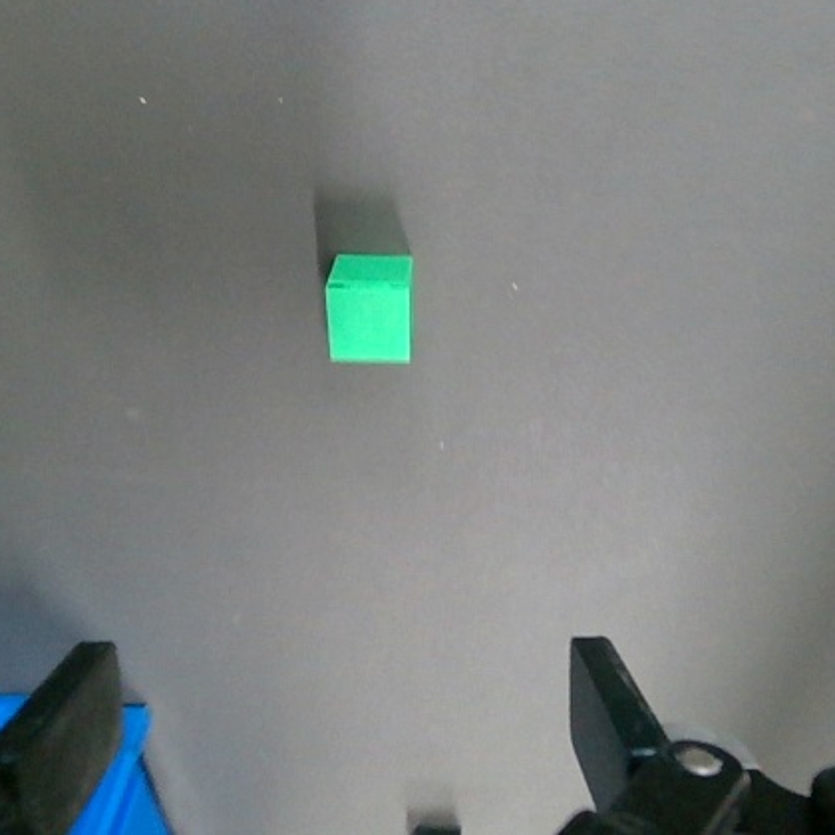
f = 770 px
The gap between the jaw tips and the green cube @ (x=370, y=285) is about 19.1 cm.
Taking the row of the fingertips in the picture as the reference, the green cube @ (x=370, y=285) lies above it.
